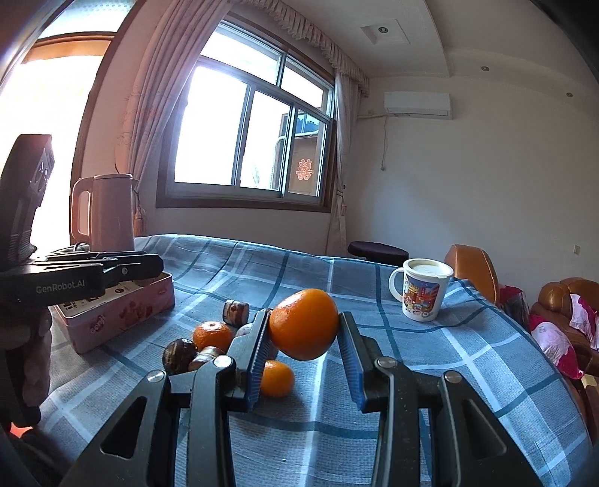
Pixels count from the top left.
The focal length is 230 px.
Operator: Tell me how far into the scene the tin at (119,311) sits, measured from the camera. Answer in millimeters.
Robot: 222
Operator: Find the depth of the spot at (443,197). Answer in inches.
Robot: 78.8
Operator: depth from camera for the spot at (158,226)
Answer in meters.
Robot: 1.152
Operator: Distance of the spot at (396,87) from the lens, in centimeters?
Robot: 205.2
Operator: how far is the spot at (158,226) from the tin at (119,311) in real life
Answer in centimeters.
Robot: 113.9
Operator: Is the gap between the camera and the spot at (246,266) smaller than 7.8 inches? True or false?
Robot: False.
